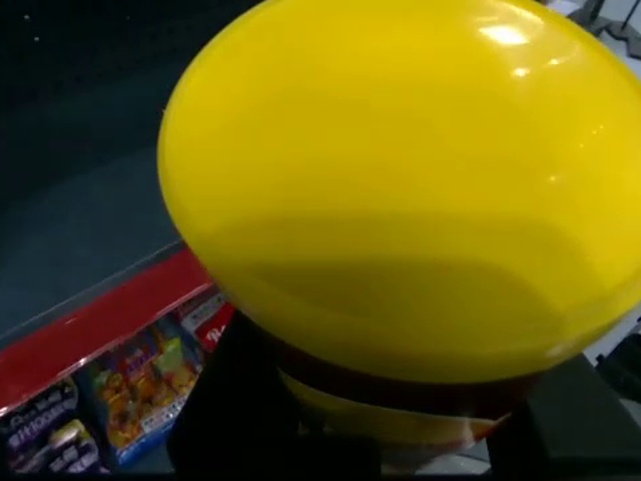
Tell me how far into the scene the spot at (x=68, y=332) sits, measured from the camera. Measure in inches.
12.6 in
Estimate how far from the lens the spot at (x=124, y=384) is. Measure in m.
0.664 m
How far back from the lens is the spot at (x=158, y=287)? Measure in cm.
35.1 cm
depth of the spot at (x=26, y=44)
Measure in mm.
481 mm
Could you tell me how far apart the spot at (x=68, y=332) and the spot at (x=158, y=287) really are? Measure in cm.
6.7 cm
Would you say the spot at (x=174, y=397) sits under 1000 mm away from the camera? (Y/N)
Y
